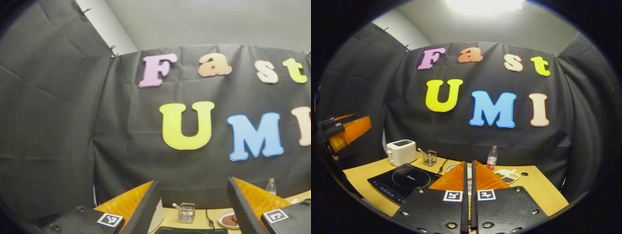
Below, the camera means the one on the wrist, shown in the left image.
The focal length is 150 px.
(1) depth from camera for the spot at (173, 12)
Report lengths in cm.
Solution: I'd say 176.2 centimetres.
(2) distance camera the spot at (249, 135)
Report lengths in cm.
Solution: Its depth is about 73.8 centimetres.
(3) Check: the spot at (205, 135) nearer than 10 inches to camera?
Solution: No
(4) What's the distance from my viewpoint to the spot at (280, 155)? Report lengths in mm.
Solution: Its depth is about 605 millimetres.
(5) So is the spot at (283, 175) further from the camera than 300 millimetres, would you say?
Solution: Yes
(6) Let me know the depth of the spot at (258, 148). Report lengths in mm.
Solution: It's 689 millimetres away.
